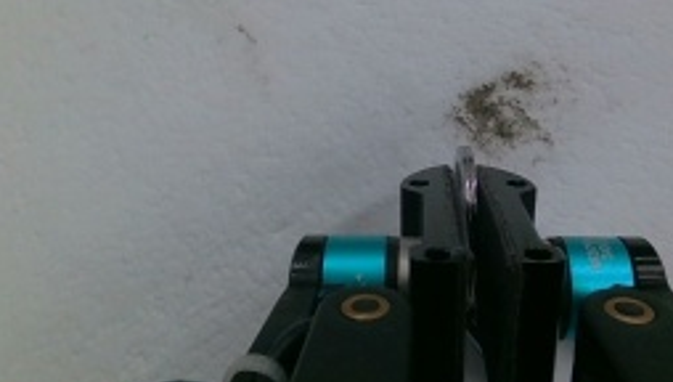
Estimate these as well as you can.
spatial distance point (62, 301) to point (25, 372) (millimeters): 15
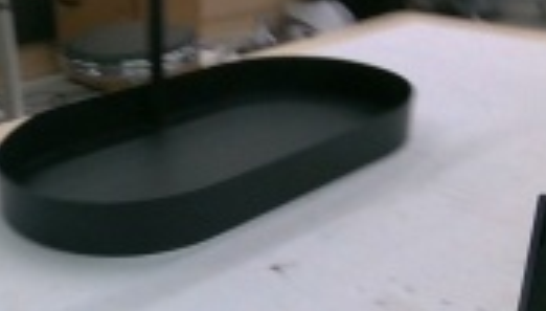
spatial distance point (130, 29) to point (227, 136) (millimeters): 1186
